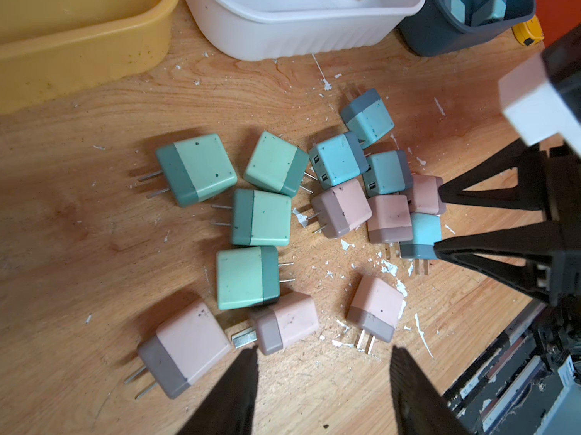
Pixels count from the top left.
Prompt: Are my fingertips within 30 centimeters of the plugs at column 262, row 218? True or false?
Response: True

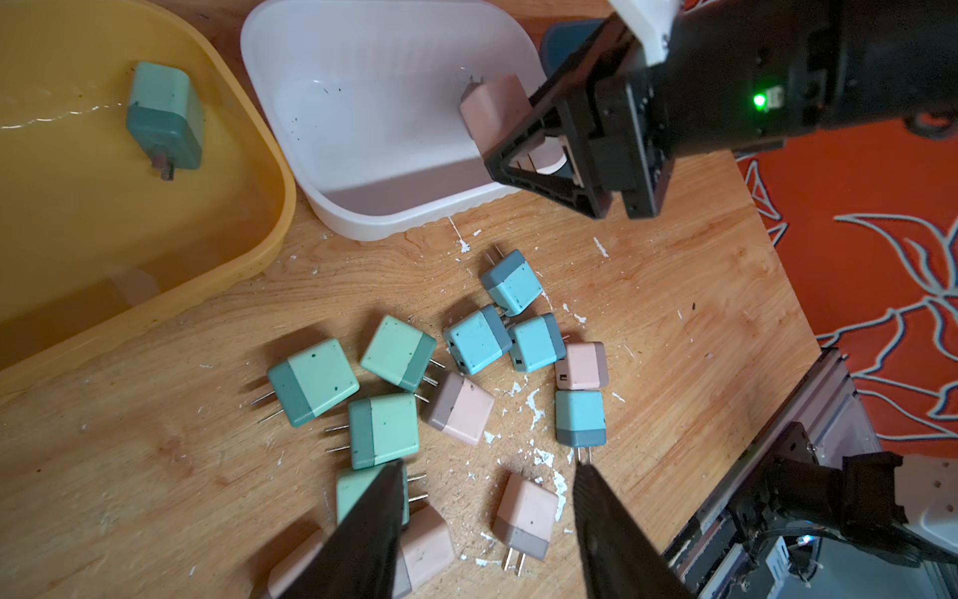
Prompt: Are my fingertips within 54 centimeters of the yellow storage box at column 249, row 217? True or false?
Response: True

